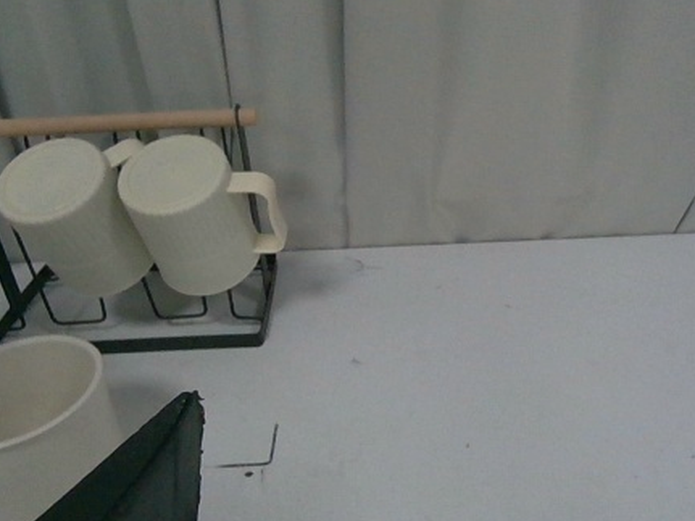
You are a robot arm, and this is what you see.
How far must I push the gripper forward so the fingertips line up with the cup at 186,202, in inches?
approximately 12.1 inches

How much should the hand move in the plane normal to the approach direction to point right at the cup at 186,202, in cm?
14.2 centimetres left, then 11.5 centimetres down

